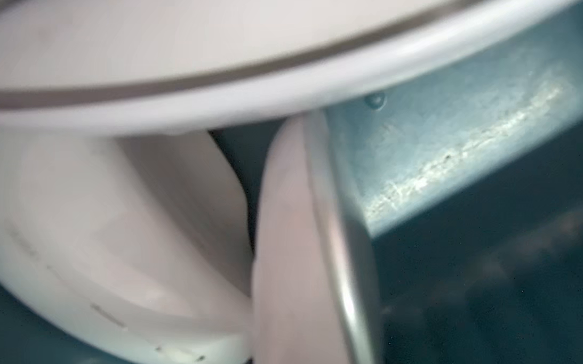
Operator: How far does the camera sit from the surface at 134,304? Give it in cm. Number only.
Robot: 8.9
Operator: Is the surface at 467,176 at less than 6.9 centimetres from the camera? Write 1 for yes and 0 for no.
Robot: 0
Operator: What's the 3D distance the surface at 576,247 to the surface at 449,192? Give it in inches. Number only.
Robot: 1.8
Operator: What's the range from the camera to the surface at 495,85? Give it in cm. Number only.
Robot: 9.1
